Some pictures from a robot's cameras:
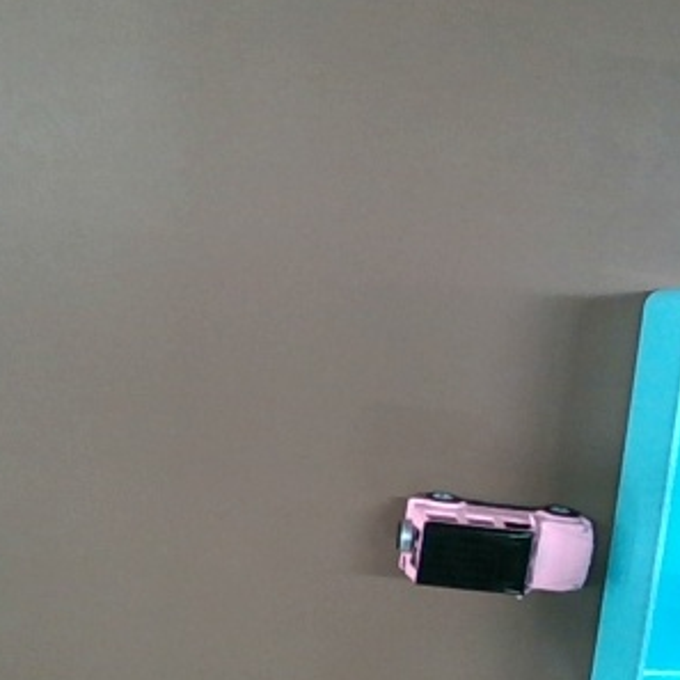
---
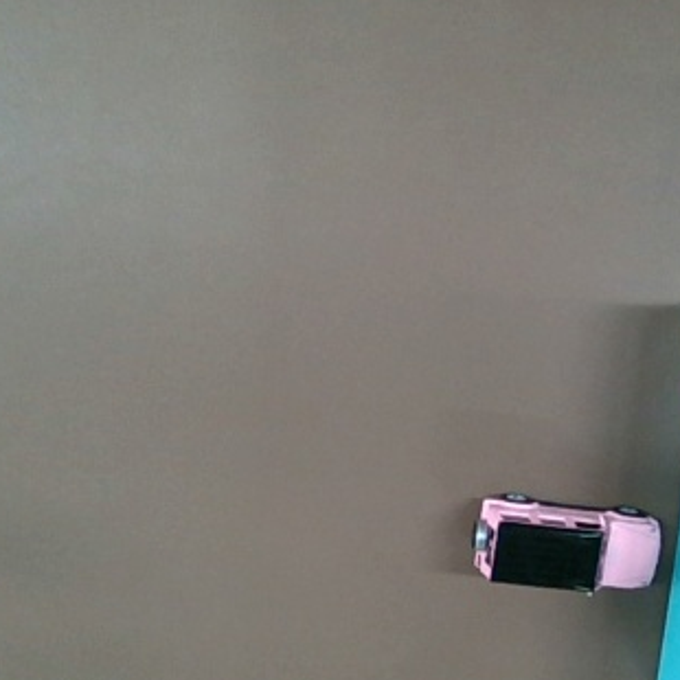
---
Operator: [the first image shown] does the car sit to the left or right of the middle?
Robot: right
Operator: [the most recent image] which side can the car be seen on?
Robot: right
